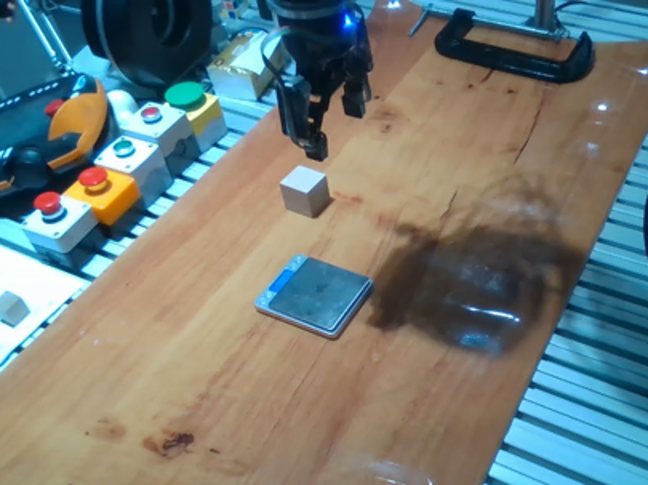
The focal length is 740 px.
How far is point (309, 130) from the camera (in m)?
0.77
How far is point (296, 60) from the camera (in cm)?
74.1
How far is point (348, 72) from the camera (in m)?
0.79
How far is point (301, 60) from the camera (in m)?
0.74
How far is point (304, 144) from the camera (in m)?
0.80
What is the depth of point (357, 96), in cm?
85.0
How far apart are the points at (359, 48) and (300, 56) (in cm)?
10.4
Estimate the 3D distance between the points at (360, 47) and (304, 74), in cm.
9.2
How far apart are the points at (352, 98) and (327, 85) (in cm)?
9.2
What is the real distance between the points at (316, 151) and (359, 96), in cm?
9.5
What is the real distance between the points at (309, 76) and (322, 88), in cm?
2.5
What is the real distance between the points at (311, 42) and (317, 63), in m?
0.02
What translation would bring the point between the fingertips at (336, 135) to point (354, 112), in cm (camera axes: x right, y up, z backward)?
1.8, 3.1, -2.3
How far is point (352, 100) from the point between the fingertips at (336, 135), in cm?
4.7
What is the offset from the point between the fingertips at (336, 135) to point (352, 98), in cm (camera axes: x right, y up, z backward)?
1.8, 4.4, -0.8
